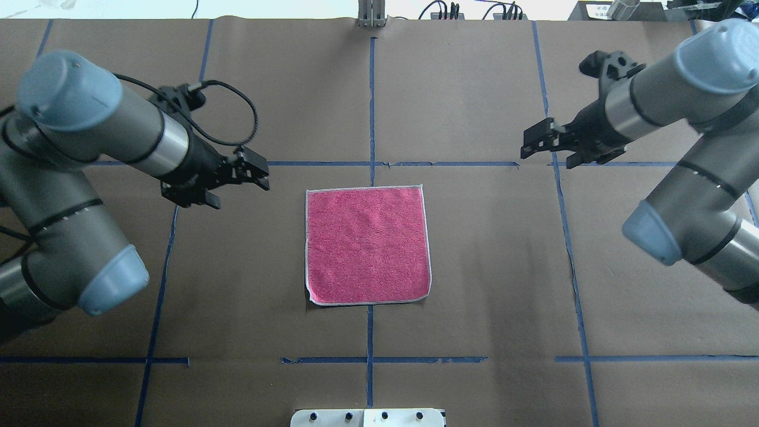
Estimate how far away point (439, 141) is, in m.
0.924
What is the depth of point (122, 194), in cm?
86.4
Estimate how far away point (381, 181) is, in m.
0.886
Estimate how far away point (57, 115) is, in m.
0.383
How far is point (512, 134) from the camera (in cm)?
93.0
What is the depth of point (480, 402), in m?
0.732
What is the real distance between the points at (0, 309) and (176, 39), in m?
0.799
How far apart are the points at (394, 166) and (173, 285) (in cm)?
50.0
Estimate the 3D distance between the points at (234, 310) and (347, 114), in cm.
47.9
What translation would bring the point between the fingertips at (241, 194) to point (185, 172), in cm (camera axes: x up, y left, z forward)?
2.0, 1.7, -15.9
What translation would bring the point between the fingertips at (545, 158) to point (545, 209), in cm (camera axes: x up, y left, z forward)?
-8.8, -5.6, 13.9
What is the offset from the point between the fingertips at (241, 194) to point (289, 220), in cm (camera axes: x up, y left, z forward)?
-4.7, -4.2, 16.9
